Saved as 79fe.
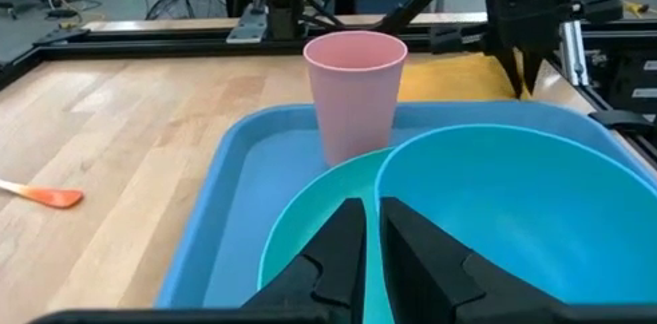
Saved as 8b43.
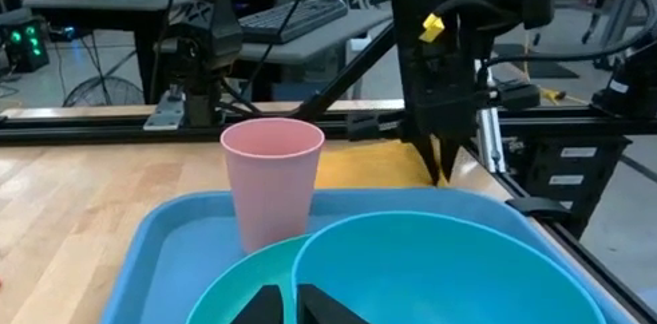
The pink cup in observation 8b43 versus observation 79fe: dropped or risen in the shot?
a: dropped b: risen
a
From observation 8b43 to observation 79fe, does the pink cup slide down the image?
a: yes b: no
b
